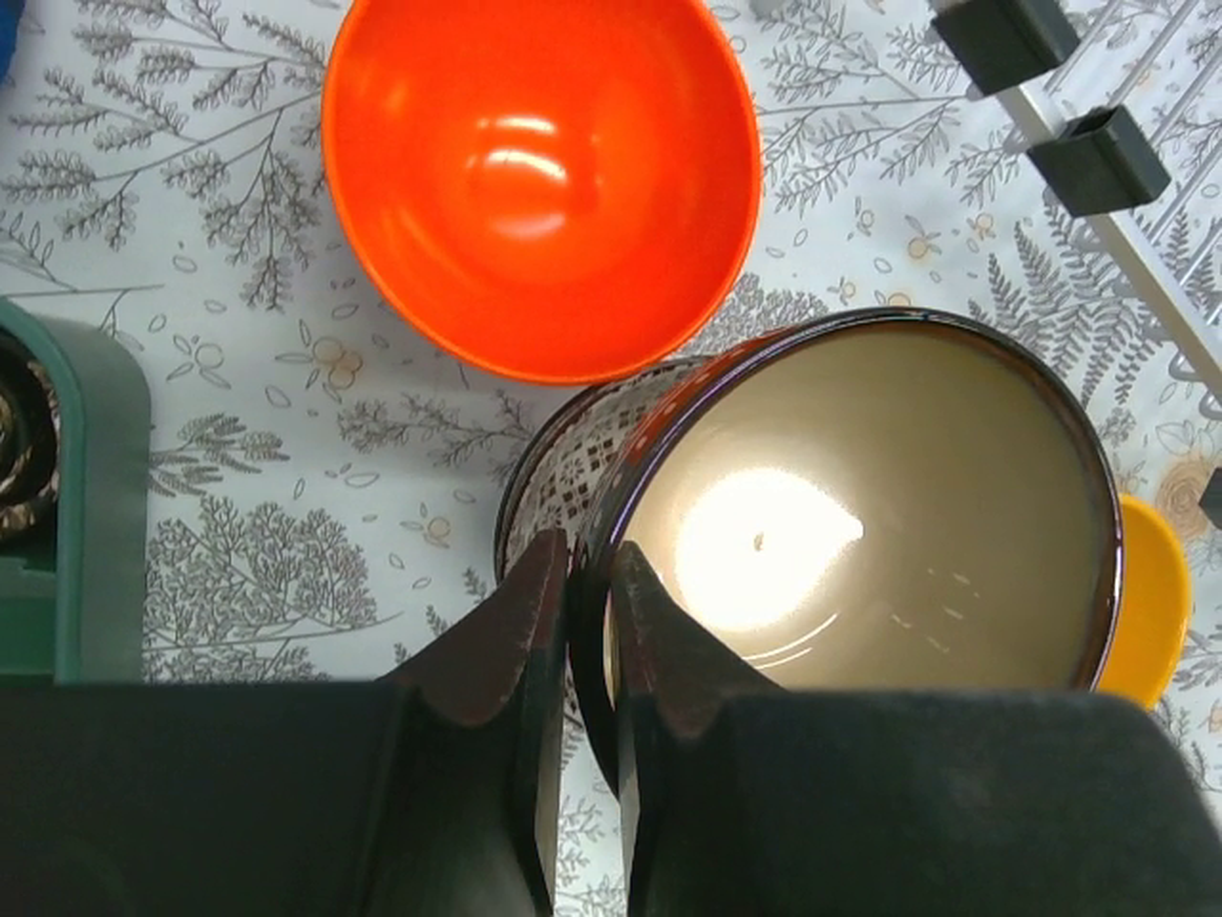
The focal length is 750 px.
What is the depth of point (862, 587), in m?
0.18
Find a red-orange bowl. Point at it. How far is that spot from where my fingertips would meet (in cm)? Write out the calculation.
Where the fingertips would meet: pixel (589, 556), depth: about 14.9 cm
Red-orange bowl: pixel (541, 161), depth: about 20.8 cm
Ahead = object depth - fingertip depth = 20.8 - 14.9 = 5.9 cm
Right of the fingertips: about -1.4 cm
Down from the fingertips: about -10.3 cm
Total distance = sqrt(ahead^2 + right^2 + down^2) = sqrt(5.9^2 + (-1.4)^2 + (-10.3)^2) = 12.0 cm
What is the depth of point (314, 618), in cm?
26.3
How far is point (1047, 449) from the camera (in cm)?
16.1
